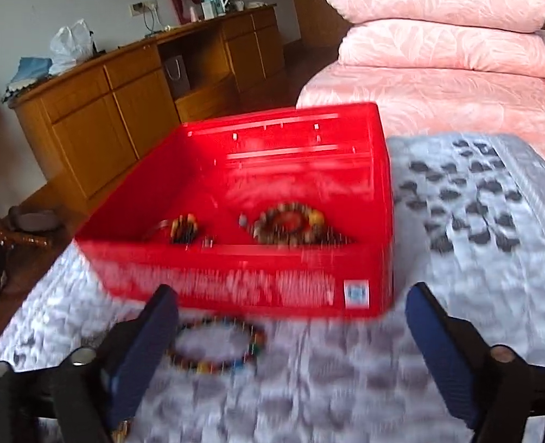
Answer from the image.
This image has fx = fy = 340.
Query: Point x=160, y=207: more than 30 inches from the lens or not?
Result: no
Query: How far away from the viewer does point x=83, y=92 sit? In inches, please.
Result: approx. 52.6 inches
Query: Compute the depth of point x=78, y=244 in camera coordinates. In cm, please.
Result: approx. 23.8 centimeters
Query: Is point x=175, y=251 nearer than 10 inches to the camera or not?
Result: yes
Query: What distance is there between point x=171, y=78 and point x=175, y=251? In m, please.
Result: approx. 1.921 meters
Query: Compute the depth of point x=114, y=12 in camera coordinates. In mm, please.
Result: approx. 1745 millimeters
